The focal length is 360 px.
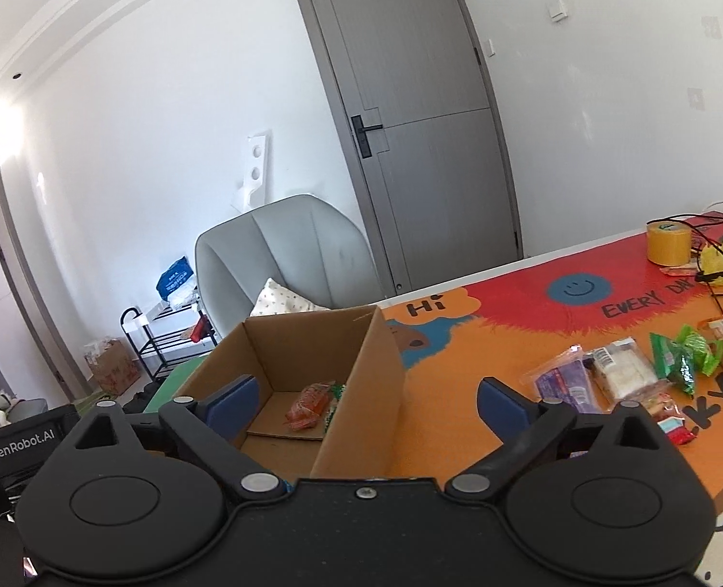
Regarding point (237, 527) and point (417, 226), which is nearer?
point (237, 527)

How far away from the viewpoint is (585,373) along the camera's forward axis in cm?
25.2

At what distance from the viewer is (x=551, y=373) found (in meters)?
0.268

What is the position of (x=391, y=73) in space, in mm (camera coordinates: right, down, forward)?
(151, -1124, 1591)

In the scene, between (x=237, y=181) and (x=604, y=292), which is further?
(x=237, y=181)

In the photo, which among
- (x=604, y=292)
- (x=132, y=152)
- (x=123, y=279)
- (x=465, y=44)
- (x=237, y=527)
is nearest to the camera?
(x=237, y=527)

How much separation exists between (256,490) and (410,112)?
190.5cm

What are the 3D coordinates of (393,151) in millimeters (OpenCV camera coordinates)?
(165, -732, 1753)

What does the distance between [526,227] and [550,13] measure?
3.922 feet

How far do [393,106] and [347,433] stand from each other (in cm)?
179.9

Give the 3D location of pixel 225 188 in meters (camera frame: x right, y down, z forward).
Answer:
(-0.735, -0.569, 1.795)

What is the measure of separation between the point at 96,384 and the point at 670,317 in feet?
10.159

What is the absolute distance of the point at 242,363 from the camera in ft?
1.148

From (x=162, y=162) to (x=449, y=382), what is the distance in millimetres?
2012

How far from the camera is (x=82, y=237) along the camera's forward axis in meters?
1.856

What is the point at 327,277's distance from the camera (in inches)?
38.52

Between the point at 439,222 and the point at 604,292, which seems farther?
the point at 439,222

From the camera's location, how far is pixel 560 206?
53.56 inches

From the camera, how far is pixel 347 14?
1450 millimetres

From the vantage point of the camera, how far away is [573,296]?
15.98 inches

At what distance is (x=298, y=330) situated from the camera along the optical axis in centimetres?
34.5

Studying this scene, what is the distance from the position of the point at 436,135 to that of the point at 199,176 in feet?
4.240

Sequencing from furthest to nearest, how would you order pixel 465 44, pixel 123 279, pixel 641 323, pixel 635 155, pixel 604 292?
pixel 123 279, pixel 465 44, pixel 635 155, pixel 604 292, pixel 641 323
